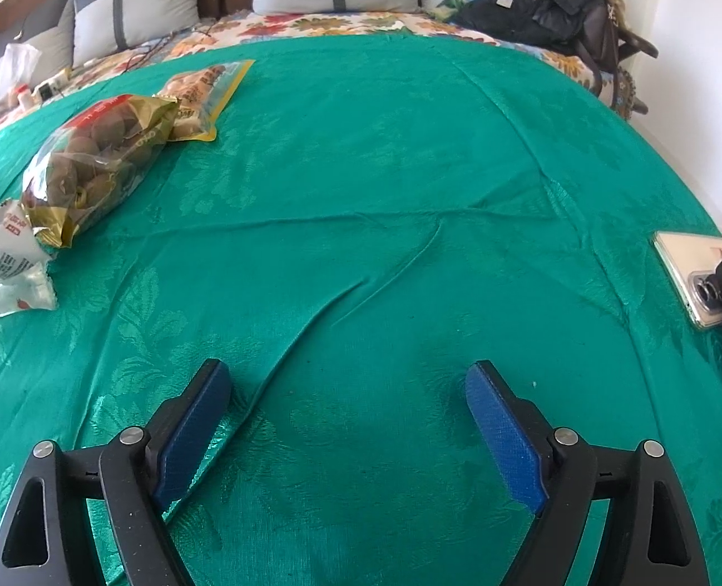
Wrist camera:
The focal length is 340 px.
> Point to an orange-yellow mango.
Not visible.
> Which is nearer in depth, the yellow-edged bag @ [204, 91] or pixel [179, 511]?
Pixel [179, 511].
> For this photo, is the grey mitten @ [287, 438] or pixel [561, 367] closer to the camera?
Not in frame.
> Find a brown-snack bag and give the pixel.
[98, 155]
